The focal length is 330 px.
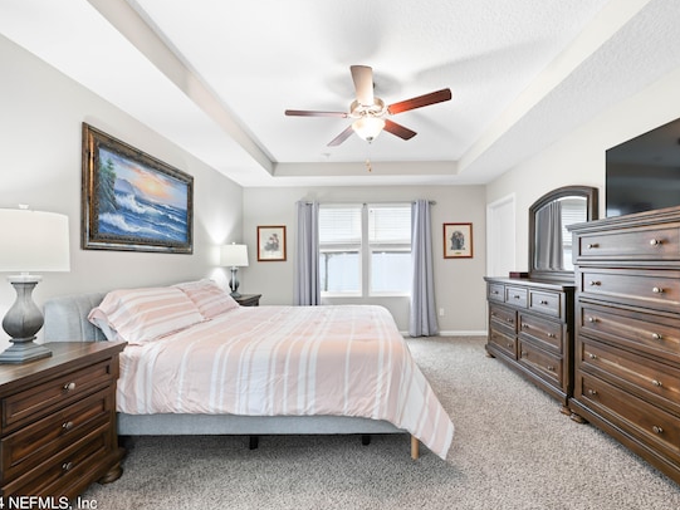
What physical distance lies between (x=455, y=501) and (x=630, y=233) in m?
1.76

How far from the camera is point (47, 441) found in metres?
1.52

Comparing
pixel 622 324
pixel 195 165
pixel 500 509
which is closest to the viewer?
pixel 500 509

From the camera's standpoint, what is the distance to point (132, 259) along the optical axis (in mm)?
2866

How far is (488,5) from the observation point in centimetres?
180

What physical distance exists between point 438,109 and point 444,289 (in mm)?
2934

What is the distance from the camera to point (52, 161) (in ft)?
7.11

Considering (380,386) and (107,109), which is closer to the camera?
(380,386)

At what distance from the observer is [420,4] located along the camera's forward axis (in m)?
1.82

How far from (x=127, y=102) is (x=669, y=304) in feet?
12.2

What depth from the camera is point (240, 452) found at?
2.09 metres

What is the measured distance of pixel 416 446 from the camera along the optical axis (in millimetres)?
1874

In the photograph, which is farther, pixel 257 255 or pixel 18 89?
pixel 257 255

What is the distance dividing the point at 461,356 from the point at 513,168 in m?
2.55

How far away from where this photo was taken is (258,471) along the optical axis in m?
1.89

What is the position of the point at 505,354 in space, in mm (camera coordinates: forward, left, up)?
(3461, -1830, -1099)

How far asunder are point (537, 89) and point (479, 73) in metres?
0.48

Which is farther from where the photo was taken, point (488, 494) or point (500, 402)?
point (500, 402)

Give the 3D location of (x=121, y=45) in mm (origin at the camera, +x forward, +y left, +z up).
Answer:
(1924, 1206, 1162)

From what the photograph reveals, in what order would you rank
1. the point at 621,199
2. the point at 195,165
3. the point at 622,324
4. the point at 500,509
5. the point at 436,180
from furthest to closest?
the point at 436,180 → the point at 195,165 → the point at 621,199 → the point at 622,324 → the point at 500,509

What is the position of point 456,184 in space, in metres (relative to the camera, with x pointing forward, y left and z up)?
(5.07, -1.86, 1.12)

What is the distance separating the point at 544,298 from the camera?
2732 mm

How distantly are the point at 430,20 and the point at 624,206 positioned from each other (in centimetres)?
188
